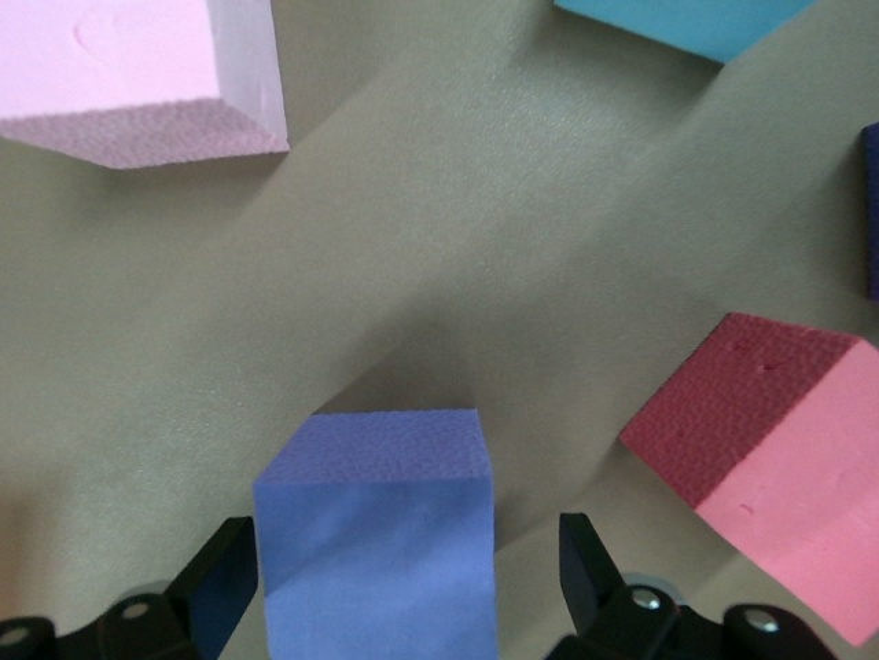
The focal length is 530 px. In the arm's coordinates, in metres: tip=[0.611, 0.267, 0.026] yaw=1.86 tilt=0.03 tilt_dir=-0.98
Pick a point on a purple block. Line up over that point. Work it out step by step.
Purple block: pixel (377, 502)
Where the gripper would land: (407, 525)
Error right in the image ≈ -0.004 m
Error up in the image ≈ 0.021 m
Image right, in the arm's axes = (cos(yaw), sin(yaw)) = (cos(1.86), sin(1.86)) = (-0.285, 0.958)
Image up, in the arm's axes = (-sin(yaw), cos(yaw)) = (-0.958, -0.285)
Move = error right × image right + error up × image up = -0.004 × (-0.285, 0.958) + 0.021 × (-0.958, -0.285) = (-0.019, -0.010) m
Goal = tip + move = (0.611, 0.267) + (-0.019, -0.010) = (0.592, 0.257) m
Length of the move = √((-0.019)² + (-0.010)²) = 0.021 m
Lined up before moving (within 0.02 m)? 0.021 ≥ 0.02, so no
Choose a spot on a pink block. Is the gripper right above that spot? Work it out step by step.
Pink block: pixel (761, 432)
Where the gripper would land: (407, 525)
Error right in the image ≈ 0.093 m
Error up in the image ≈ 0.036 m
Image right, in the arm's axes = (cos(yaw), sin(yaw)) = (cos(1.86), sin(1.86)) = (-0.285, 0.958)
Image up, in the arm's axes = (-sin(yaw), cos(yaw)) = (-0.958, -0.285)
Move = error right × image right + error up × image up = 0.093 × (-0.285, 0.958) + 0.036 × (-0.958, -0.285) = (-0.061, 0.079) m
Goal = tip + move = (0.611, 0.267) + (-0.061, 0.079) = (0.550, 0.346) m
Length of the move = √((-0.061)² + 0.079²) = 0.100 m
Lined up (within 0.02 m)? 0.100 ≥ 0.02, so no
